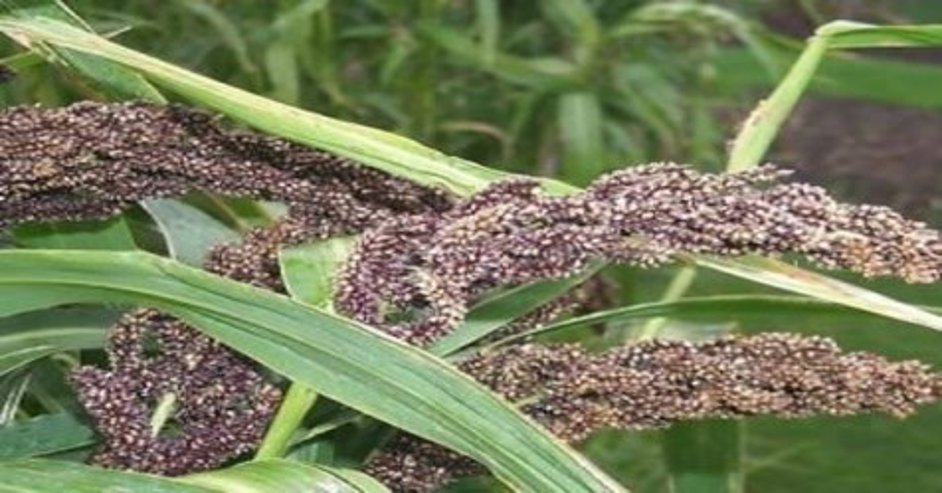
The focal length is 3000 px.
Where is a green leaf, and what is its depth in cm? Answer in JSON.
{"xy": [505, 309], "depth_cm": 118.5}
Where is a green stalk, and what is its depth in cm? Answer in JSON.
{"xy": [774, 109], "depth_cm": 127.4}
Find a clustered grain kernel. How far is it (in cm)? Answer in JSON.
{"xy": [192, 389], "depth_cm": 112.3}
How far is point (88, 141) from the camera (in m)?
1.129
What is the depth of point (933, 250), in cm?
104.8
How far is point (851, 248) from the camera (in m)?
1.037
